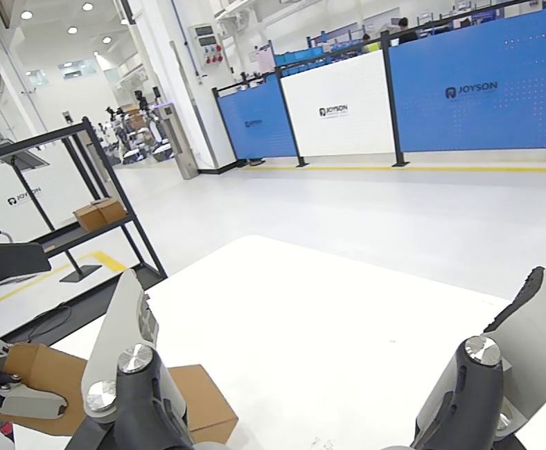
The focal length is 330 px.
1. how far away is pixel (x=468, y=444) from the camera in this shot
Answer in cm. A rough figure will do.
5
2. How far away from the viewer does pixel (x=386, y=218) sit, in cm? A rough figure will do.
222
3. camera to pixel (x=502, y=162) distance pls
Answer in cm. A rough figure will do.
250
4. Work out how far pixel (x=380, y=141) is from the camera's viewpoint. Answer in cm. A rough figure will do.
324
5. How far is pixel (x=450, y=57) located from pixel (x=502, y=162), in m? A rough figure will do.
0.92
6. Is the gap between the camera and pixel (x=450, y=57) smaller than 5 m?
yes
